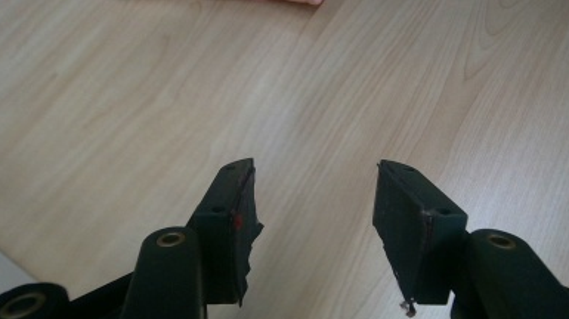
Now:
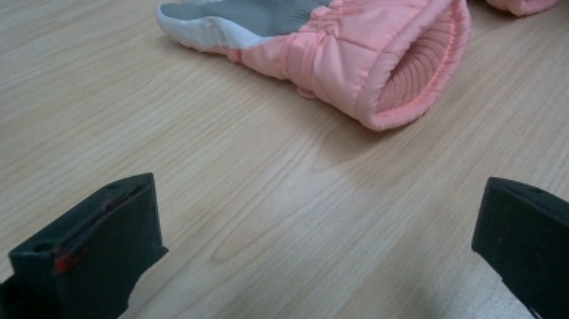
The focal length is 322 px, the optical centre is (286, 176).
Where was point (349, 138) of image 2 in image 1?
hidden
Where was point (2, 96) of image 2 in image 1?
[68, 191]
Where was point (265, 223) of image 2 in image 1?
[368, 284]
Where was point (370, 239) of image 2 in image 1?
hidden
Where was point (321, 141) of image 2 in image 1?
hidden
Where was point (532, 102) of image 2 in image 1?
[536, 135]
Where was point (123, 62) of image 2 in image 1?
[167, 129]
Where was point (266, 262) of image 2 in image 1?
[380, 314]
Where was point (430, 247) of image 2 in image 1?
hidden
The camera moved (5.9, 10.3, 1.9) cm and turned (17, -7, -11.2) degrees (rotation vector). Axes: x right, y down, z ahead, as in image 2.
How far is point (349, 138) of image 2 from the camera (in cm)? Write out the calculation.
Match in image 1: hidden, so can't triangulate
Estimated depth ≈ 15.8 cm
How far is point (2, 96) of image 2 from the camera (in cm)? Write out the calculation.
Match in image 1: (68, 191)
Lens distortion: small
With the camera's turn undone = (68, 191) rotated by (-17, 7, 11.2) degrees = (106, 247)
Parallax in y = 247 - 96 = 151 px
Pixels from centre = 247 - 176 = 71 px
Depth = (focal length * move down - pixels from centre * move ahead) / parallax = (322 * 10.3 - 71 * 1.9) / 151 = (3316.6 - 134.9) / 151 = 3181.7 / 151 = 21.1 cm
